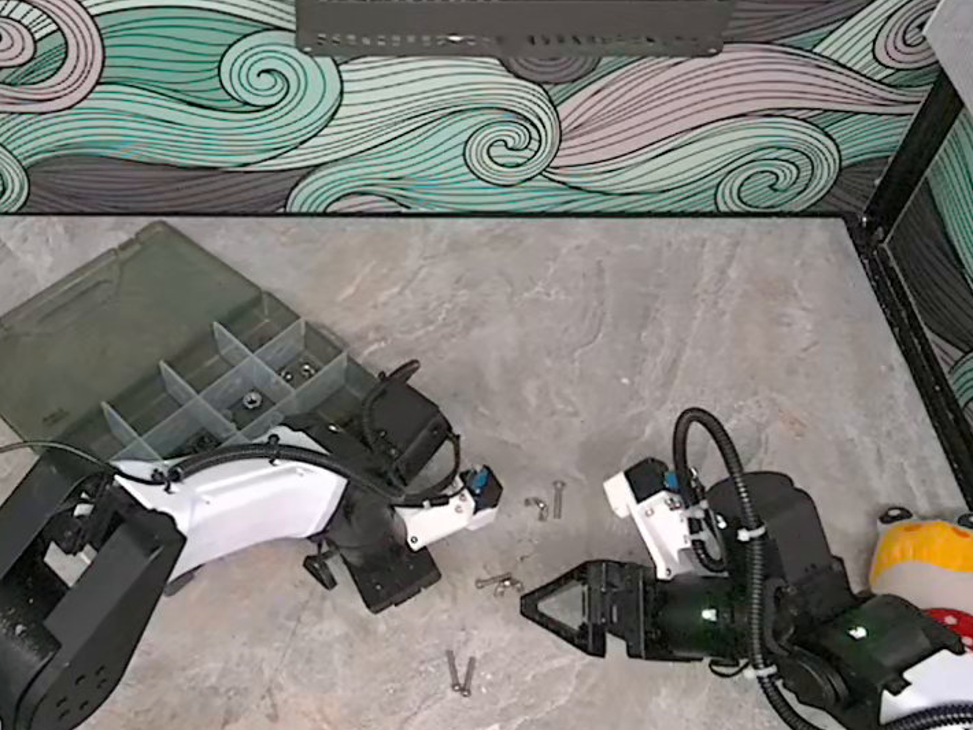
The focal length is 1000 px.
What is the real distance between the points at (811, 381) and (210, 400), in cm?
64.9
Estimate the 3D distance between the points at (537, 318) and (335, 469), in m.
0.533
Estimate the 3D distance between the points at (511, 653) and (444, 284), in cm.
44.3
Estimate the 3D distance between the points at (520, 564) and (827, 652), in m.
0.374
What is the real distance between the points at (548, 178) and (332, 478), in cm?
69.6
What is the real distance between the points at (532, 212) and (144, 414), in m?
0.543
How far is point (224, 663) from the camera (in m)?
0.882
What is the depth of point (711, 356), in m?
1.106
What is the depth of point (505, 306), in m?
1.153
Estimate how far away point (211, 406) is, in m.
0.997
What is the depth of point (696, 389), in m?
1.074
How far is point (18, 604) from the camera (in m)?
0.506
